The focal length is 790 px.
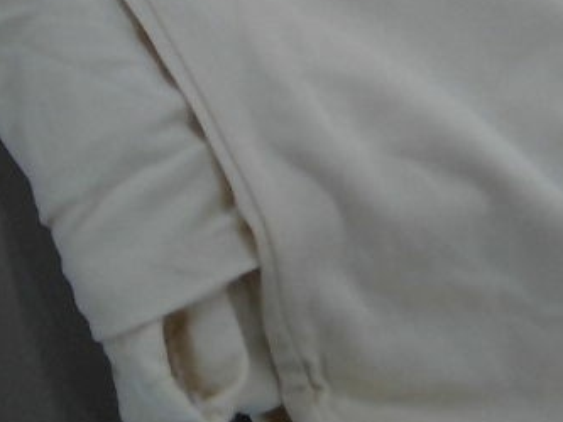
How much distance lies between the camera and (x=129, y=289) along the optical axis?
155mm

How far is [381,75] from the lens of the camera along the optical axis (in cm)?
17.8

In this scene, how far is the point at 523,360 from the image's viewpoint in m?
0.182

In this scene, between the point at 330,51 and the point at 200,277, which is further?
the point at 330,51

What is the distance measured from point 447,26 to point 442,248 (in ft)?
0.183

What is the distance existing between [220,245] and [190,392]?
1.15 inches

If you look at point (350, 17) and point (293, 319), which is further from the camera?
point (350, 17)

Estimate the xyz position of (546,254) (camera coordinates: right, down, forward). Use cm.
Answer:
(6.0, 1.0, 17.9)

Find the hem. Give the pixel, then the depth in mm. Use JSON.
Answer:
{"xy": [267, 264], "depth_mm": 160}

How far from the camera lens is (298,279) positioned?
163 mm

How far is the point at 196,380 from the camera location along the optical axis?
0.159 m

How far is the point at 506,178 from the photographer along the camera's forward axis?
17.6cm

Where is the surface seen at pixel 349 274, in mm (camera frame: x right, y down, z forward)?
(14, 13, 168)

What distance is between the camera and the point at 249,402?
0.167 meters

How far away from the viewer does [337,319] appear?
0.167 meters

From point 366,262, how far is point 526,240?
0.127 feet

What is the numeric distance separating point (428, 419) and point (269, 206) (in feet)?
0.198
